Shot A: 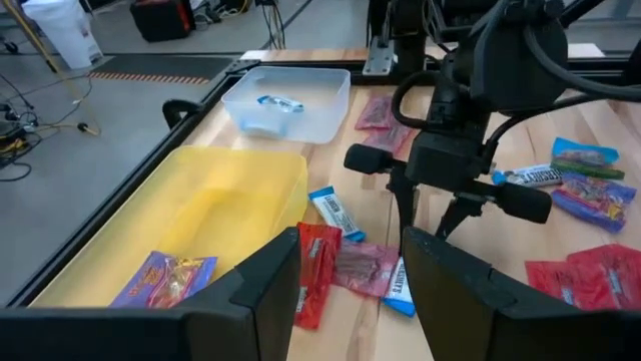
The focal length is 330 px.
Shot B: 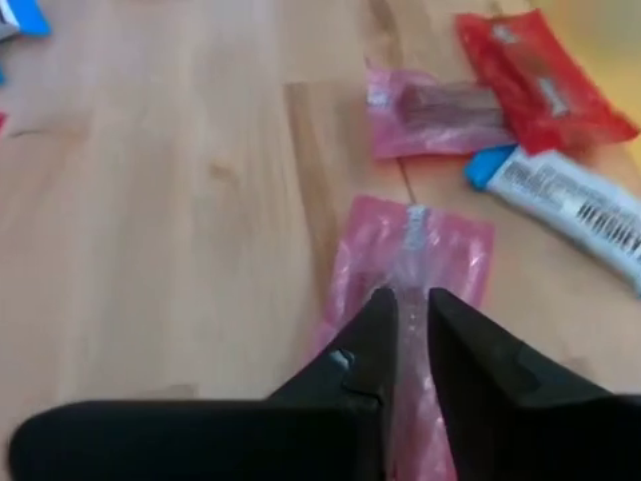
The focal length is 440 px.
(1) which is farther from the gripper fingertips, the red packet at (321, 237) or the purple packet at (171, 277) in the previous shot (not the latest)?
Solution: purple packet
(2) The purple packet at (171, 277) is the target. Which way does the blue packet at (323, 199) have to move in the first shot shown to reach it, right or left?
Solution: left
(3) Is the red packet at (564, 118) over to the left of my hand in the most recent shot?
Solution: no
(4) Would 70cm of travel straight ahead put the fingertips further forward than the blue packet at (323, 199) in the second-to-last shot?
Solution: yes
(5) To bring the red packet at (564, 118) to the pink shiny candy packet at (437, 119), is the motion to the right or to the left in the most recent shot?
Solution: left
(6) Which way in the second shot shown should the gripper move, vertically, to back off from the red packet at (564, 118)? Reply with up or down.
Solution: down
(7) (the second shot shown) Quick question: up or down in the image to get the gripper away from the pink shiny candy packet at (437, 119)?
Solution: down
